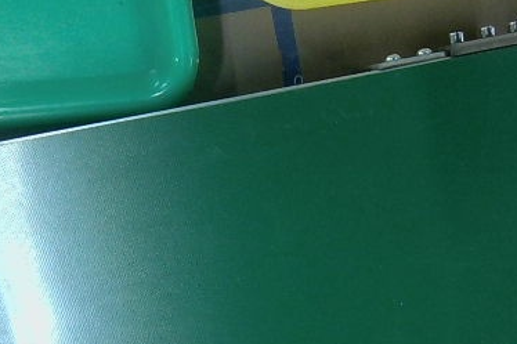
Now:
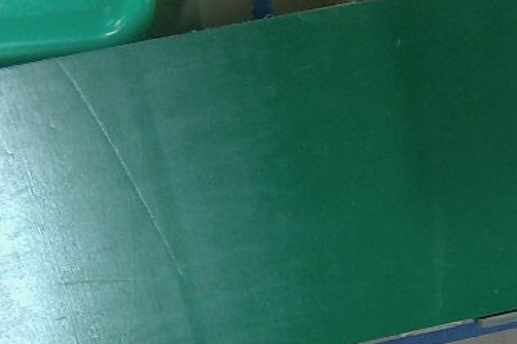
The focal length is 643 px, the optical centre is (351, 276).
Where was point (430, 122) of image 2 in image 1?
[444, 175]
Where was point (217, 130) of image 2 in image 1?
[252, 183]
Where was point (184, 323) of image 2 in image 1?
out of view
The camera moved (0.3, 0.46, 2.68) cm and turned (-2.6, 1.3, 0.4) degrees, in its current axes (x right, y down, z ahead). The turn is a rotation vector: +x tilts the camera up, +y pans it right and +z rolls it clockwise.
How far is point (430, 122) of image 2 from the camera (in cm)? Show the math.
Same point in image 1: (444, 175)
Lens distortion: small
With the camera's turn undone = (444, 175) rotated by (2.6, -1.3, -0.4) degrees = (429, 145)
Parallax in y = 145 - 122 = 23 px
Pixels from centre = 145 - 276 = -131 px
Depth = (focal length × move down - pixels from centre × move ahead) / parallax = (643 × 0.46 - (-131) × 2.68) / 23 = (295.78 - (-351.08)) / 23 = 646.86 / 23 = 28.1 cm
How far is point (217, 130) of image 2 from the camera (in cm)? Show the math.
Same point in image 1: (252, 183)
Lens distortion: small
With the camera's turn undone = (252, 183) rotated by (2.6, -1.3, -0.4) degrees = (235, 153)
Parallax in y = 153 - 130 = 23 px
Pixels from centre = 153 - 276 = -123 px
Depth = (focal length × move down - pixels from centre × move ahead) / parallax = (643 × 0.46 - (-123) × 2.68) / 23 = (295.78 - (-329.64)) / 23 = 625.42 / 23 = 27.2 cm
